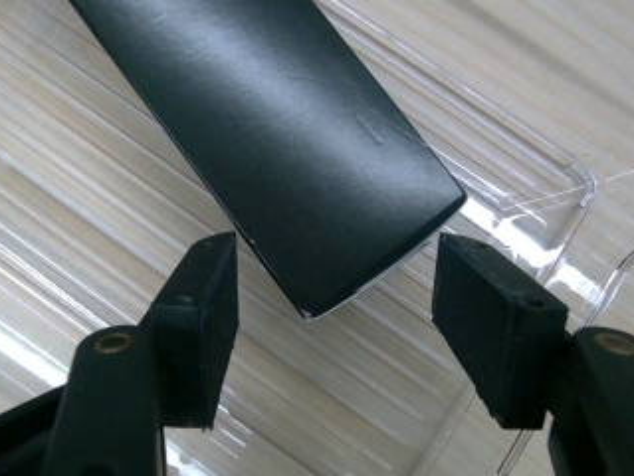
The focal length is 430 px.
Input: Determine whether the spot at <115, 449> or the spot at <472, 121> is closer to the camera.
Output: spot at <115, 449>
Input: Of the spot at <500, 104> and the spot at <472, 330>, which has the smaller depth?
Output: spot at <472, 330>
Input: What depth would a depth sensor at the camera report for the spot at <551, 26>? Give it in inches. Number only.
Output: 7
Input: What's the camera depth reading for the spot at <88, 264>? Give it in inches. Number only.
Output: 6
